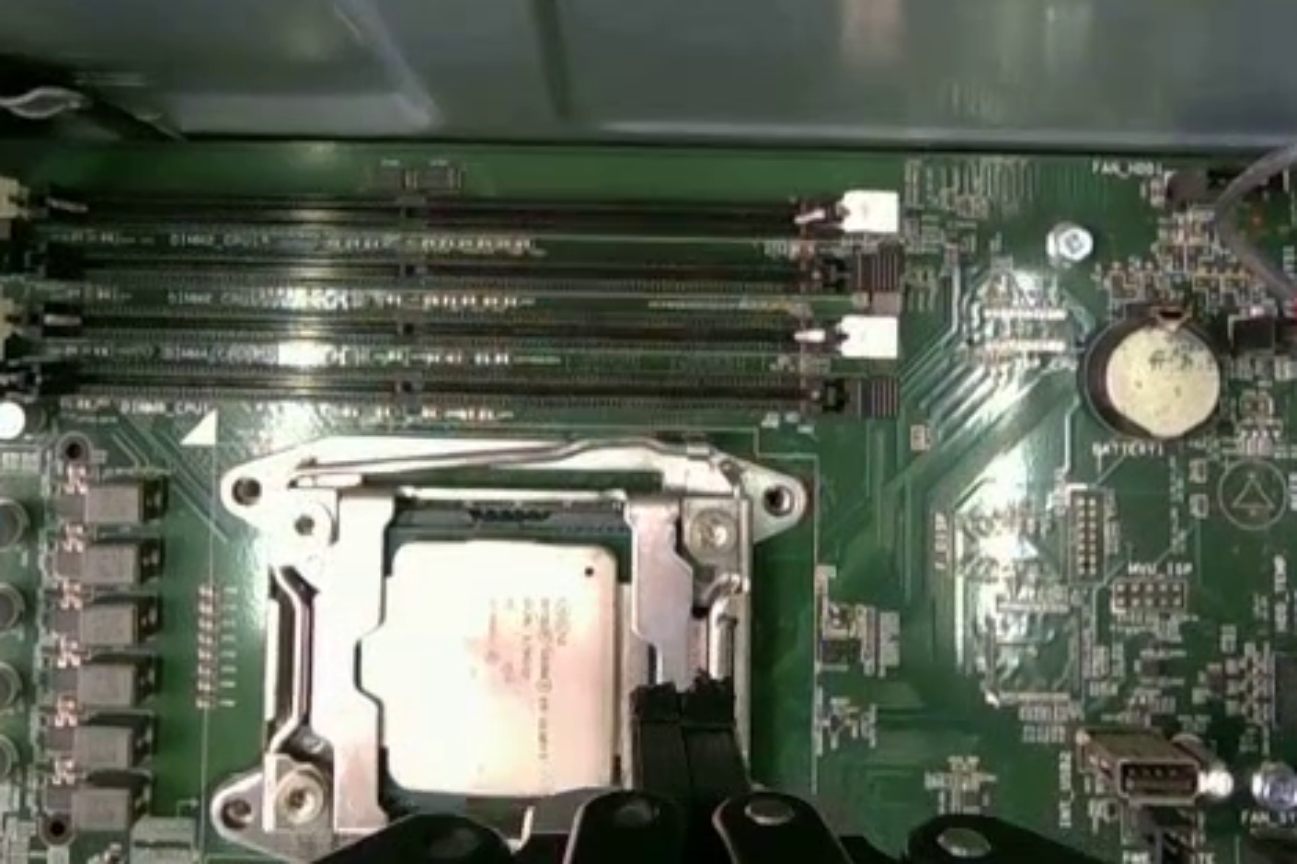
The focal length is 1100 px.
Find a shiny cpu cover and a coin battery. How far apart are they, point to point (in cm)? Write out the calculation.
Shiny cpu cover: pixel (503, 663), depth: about 18.5 cm
Coin battery: pixel (1163, 376), depth: about 18.8 cm
Offset in the image plane: about 12.4 cm
Depth offset = 18.8 - 18.5 = 0.3 cm
Distance = sqrt(offset in the image plane^2 + depth offset^2) = sqrt(12.4^2 + 0.3^2) = 12.4 cm
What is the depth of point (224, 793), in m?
0.189
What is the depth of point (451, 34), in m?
0.138
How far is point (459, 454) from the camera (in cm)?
19.1
